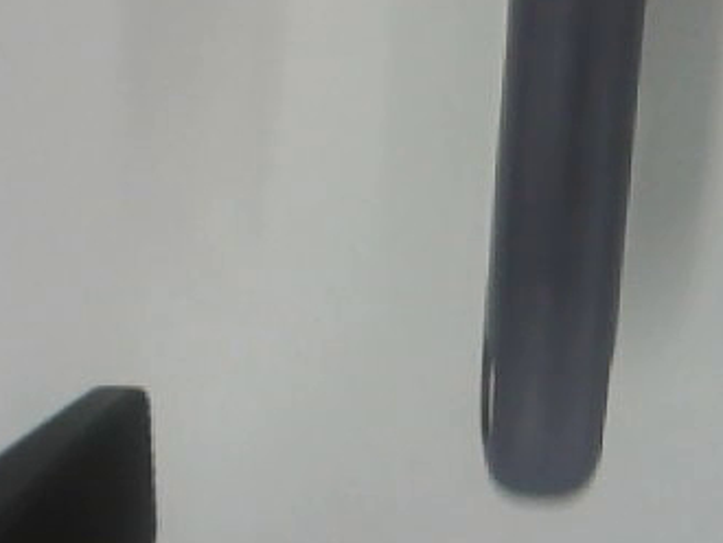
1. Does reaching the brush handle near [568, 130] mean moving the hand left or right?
Right.
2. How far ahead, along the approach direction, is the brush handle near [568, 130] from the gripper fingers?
Around 9.9 cm.
